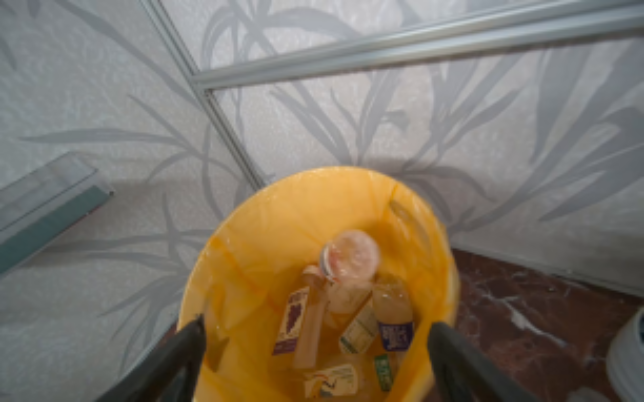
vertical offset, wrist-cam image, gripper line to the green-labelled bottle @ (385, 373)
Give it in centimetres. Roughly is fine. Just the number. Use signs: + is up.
-24

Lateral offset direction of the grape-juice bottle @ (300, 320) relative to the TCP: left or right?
left

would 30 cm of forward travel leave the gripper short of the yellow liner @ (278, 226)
nope

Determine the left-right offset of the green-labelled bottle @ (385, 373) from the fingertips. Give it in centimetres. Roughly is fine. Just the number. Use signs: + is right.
10

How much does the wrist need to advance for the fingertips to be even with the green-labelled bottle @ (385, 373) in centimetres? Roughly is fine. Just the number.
11

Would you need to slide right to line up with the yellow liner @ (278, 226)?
nope

